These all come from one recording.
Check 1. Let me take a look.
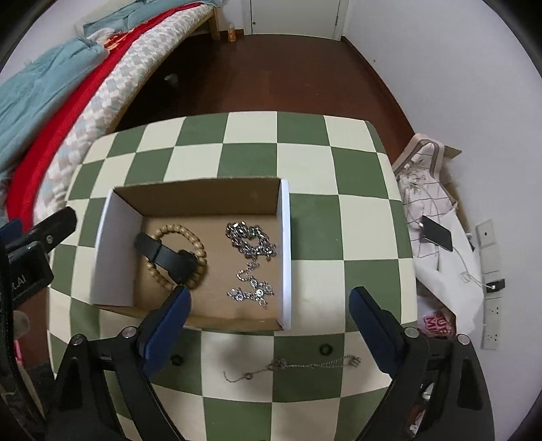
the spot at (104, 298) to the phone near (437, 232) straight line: 737 millimetres.
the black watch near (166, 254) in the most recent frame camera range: 168 millimetres.
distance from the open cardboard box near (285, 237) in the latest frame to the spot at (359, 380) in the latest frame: 184 millimetres.
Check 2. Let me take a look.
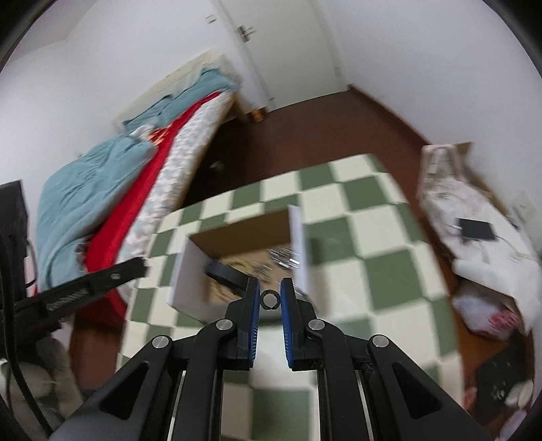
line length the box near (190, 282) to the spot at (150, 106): 2345 millimetres.
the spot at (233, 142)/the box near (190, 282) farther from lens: The spot at (233, 142).
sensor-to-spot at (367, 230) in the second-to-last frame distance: 228 millimetres.
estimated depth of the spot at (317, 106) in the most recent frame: 1700 millimetres.
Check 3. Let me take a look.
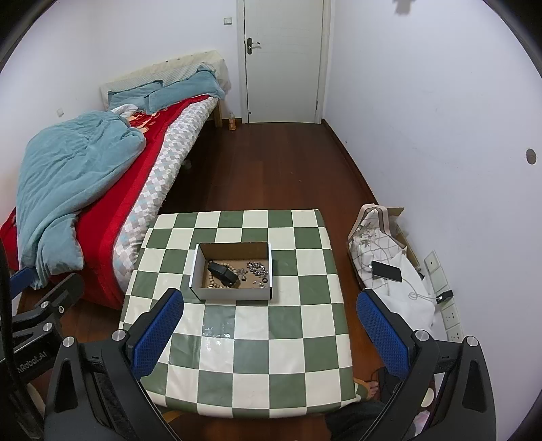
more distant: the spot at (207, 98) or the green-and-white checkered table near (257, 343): The spot at (207, 98).
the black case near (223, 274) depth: 459 millimetres.
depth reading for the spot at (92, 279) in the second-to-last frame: 99 millimetres.
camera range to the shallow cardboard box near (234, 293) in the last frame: 435 millimetres.
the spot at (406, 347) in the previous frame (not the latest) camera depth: 167 millimetres.
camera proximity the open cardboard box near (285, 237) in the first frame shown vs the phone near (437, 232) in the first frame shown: The open cardboard box.
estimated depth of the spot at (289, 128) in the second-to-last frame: 1562 millimetres.
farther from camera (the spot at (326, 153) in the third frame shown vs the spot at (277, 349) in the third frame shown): The spot at (326, 153) in the third frame shown.
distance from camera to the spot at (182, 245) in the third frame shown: 568 millimetres.
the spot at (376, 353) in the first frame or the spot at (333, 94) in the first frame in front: The spot at (376, 353) in the first frame.
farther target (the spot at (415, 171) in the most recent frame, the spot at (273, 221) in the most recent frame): The spot at (415, 171) in the most recent frame.
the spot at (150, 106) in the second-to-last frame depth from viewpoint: 1716 millimetres.
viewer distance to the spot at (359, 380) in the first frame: 171 millimetres.
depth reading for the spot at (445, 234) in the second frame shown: 458 millimetres.
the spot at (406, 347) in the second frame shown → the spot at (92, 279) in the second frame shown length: 294 millimetres.
